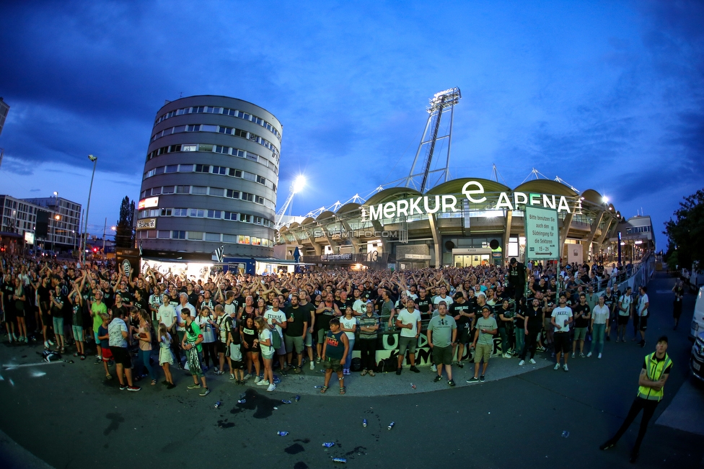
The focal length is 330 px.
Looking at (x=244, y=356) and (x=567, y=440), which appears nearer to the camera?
(x=567, y=440)

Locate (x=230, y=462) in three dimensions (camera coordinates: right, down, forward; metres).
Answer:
(-1.67, 3.13, 4.55)

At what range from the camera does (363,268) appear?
37.4 meters

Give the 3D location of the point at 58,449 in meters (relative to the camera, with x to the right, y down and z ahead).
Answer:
(-4.22, 3.10, 4.76)

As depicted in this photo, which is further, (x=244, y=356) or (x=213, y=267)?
(x=213, y=267)

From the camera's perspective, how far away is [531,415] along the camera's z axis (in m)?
5.98

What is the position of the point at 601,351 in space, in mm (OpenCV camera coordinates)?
(6948, 3258, 9227)

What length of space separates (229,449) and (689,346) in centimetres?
1334

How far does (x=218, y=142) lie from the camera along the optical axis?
38938 millimetres

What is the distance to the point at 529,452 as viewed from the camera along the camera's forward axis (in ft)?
15.8

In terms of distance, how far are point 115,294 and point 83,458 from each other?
5638 millimetres

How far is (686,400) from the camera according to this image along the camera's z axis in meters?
6.41

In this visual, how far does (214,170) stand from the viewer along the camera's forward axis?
38.6 metres

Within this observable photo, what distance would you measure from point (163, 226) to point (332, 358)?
123 feet

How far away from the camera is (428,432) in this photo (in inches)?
212

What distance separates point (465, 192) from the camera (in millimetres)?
34875

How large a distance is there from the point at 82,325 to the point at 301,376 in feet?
20.8

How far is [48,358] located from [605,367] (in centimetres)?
1441

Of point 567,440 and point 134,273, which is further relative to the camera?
point 134,273

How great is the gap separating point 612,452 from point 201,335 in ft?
24.4

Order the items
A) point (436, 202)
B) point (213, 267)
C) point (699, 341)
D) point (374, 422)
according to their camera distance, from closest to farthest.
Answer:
point (374, 422) → point (699, 341) → point (213, 267) → point (436, 202)

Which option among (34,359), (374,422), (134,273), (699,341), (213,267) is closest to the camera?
(374,422)

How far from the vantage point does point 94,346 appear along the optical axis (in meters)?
9.96
